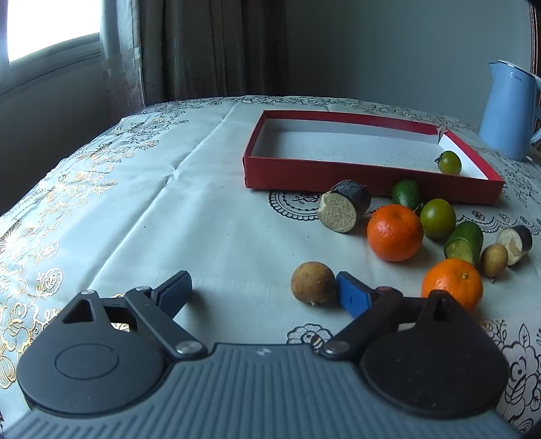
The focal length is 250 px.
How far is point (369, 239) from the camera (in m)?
0.17
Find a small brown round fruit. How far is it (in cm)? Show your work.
Location: (312, 279)
Edge pixels: (290, 283), (334, 283)
Size in pixels = 334 − 290 = 44 px
Real size ≈ 2.6 cm
Distance from the camera = focal length × real size ÷ size in pixels = 250 × 2.6 ÷ 44 = 14.8 cm
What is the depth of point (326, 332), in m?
0.13
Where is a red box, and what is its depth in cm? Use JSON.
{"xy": [303, 151], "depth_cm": 31.6}
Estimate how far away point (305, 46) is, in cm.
107.4
